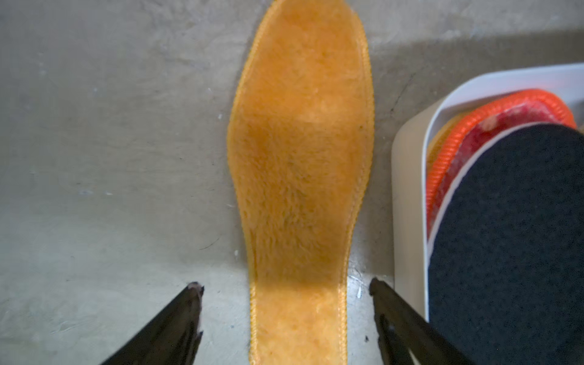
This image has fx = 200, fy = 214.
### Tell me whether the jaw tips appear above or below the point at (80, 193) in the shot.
below

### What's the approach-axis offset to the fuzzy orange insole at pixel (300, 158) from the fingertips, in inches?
1.7in

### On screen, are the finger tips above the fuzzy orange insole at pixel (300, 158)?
no

